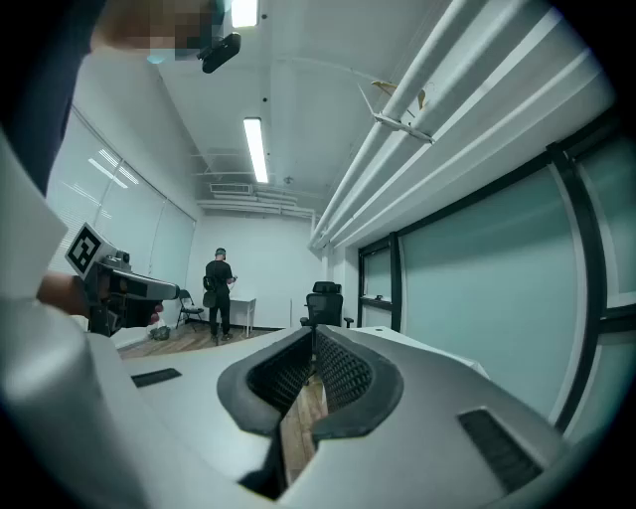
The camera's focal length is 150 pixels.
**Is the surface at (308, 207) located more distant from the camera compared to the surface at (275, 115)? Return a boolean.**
True

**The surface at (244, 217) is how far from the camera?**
The depth of the surface at (244, 217) is 350cm.

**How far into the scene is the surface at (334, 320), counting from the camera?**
From the viewpoint of this photo, the surface at (334, 320) is 196cm away.

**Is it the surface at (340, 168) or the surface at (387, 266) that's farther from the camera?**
Between the surface at (340, 168) and the surface at (387, 266), the more distant from the lens is the surface at (340, 168).

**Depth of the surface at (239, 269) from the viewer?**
The surface at (239, 269) appears at a camera distance of 320cm.

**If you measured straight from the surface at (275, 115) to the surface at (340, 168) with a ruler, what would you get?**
Between the surface at (275, 115) and the surface at (340, 168), the distance is 138cm.

